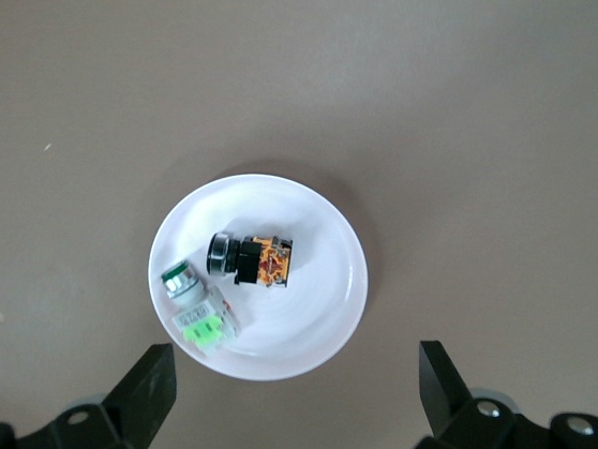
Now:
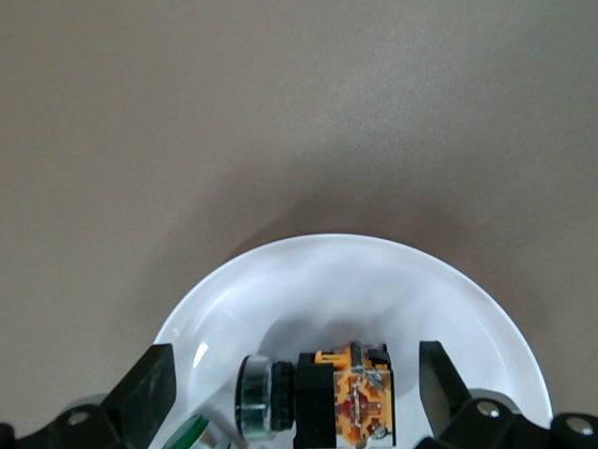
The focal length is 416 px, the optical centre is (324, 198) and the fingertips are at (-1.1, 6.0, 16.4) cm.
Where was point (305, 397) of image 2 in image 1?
[244, 257]
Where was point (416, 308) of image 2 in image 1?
[312, 224]
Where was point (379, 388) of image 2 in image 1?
[283, 257]
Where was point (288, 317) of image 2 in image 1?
[242, 217]
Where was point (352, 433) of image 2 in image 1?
[265, 278]
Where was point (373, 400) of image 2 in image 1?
[279, 263]
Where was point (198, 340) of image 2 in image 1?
[188, 223]
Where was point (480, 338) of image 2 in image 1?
[342, 246]
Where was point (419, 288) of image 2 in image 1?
[315, 214]
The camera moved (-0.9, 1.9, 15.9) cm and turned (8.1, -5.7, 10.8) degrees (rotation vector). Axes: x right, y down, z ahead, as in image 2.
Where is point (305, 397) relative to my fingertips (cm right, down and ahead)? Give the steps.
In image 1: (244, 257)
Lens distortion: small
Without the rotation = (244, 257) rotated by (-8.1, 5.7, -10.8) degrees = (302, 328)
Parallax in y = 328 - 397 = -69 px
Pixels from centre = 328 - 198 = 130 px
Depth = (focal length * move down - pixels from centre * move ahead) / parallax = (416 * 1.9 - 130 * 15.9) / (-69) = (790.4 - 2067) / (-69) = -1276.6 / (-69) = 18.5 cm
Right of the camera = (x - centre x) * depth / focal length = (305 - 324) * 18.5 / 416 = -0.8 cm
Down from the camera = (y - centre y) * depth / focal length = (397 - 198) * 18.5 / 416 = 8.8 cm
Offset = (right, down, depth) - fingertips = (-0.8, 8.8, 18.5) - (-1.1, 6.0, 16.4) = (0.3, 2.8, 2.1) cm
Between the fingers? no
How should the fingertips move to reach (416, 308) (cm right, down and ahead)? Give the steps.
In image 1: (312, 224)
Lens distortion: small
Without the rotation = (312, 224) rotated by (-8.1, 5.7, -10.8) degrees = (364, 282)
Parallax in x = 364 - 416 = -52 px
Pixels from centre = 364 - 324 = 40 px
Depth = (focal length * move right - pixels from centre * move ahead) / parallax = (416 * (-0.9) - 40 * 15.9) / (-52) = (-374.4 - 636) / (-52) = -1010.4 / (-52) = 19.4 cm
Right of the camera = (x - centre x) * depth / focal length = (416 - 324) * 19.4 / 416 = 4.3 cm
Down from the camera = (y - centre y) * depth / focal length = (308 - 198) * 19.4 / 416 = 5.1 cm
Offset = (right, down, depth) - fingertips = (4.3, 5.1, 19.4) - (-1.1, 6.0, 16.4) = (5.4, -0.9, 3.0) cm
Between the fingers? no
